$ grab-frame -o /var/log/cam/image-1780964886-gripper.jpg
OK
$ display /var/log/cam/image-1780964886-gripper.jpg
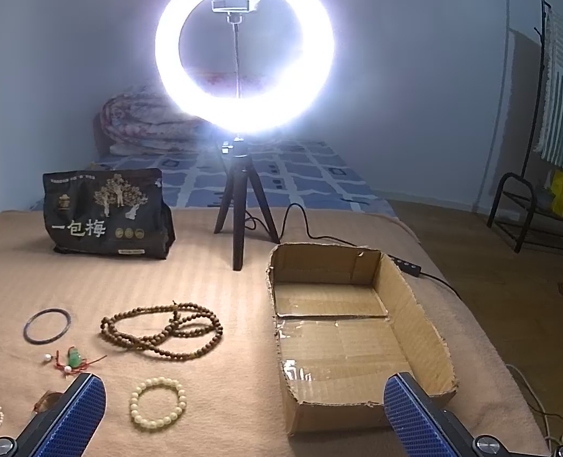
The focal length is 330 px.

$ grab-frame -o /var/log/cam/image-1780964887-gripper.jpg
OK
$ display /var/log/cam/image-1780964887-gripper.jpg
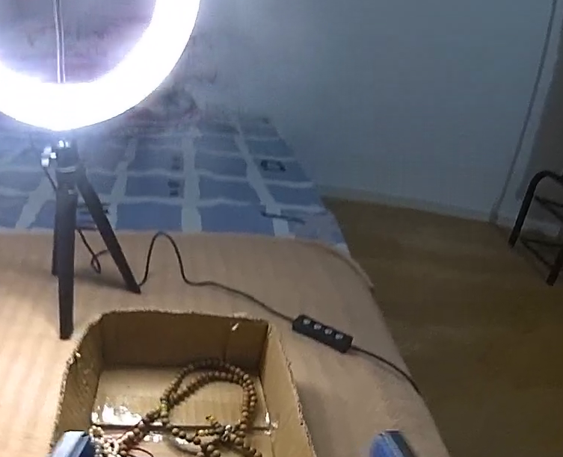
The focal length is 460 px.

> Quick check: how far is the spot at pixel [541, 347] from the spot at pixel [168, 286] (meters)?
1.140 metres.
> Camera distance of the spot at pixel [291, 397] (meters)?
0.340 metres.
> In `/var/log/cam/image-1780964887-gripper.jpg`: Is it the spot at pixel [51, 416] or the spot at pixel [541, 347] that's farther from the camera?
The spot at pixel [541, 347].
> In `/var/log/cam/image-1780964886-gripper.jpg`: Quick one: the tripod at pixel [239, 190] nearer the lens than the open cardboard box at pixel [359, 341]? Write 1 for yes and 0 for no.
0
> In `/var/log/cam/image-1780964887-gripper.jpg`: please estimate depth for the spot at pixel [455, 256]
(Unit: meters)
1.621 metres.
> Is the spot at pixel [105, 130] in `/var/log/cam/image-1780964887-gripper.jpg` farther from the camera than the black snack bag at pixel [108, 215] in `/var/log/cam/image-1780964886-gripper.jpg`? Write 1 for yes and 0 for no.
1
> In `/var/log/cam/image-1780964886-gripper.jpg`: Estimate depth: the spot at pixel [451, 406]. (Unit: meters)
0.298 metres.
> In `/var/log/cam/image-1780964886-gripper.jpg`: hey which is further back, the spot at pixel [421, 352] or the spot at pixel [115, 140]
The spot at pixel [115, 140].
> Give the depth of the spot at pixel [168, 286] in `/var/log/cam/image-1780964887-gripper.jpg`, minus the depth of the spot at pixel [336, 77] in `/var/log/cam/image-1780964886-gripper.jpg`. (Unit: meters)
-1.062 metres.
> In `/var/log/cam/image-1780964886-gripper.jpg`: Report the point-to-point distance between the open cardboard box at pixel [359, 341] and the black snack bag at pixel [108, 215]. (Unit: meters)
0.427 metres.
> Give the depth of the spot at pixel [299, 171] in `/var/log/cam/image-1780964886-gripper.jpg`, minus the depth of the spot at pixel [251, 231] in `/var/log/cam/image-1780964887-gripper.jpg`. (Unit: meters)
0.359 metres.
